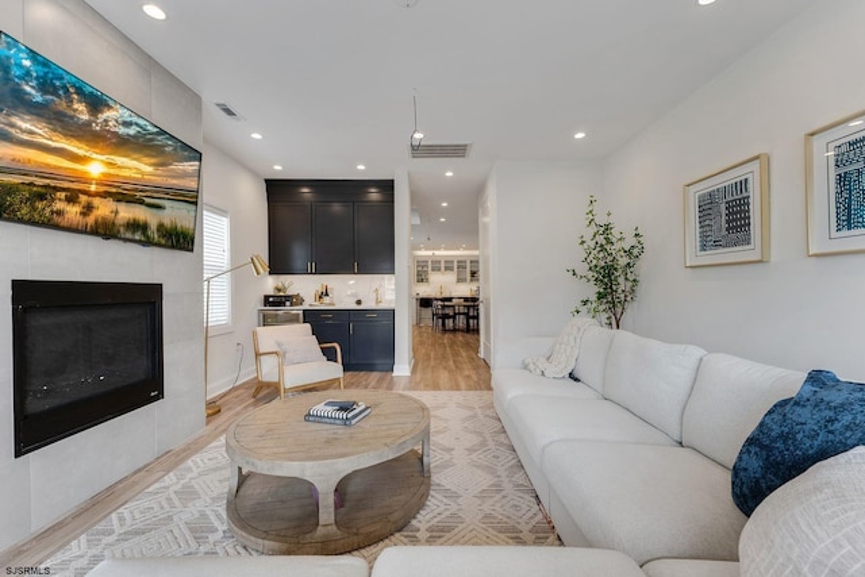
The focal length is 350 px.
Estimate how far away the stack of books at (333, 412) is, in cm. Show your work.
Edges: (307, 411), (369, 413)
True size ≈ 34.6 cm
Size in pixels = √((369 − 307)² + (413 − 411)²) = 62 px
Depth = focal length × true size / size in pixels = 350 × 34.6 / 62 = 195.3 cm
